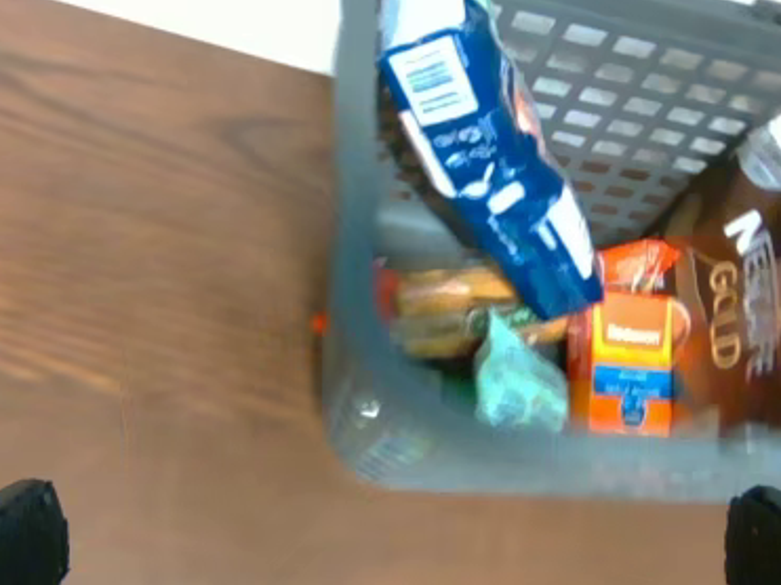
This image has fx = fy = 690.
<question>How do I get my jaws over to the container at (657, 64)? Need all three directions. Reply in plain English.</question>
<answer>175 mm right, 0 mm up and 401 mm forward in the hand's frame.</answer>
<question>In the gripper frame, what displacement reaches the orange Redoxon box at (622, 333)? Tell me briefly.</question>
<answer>Shift 167 mm right, 186 mm down and 362 mm forward.</answer>
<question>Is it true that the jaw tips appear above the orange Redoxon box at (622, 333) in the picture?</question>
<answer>No.</answer>
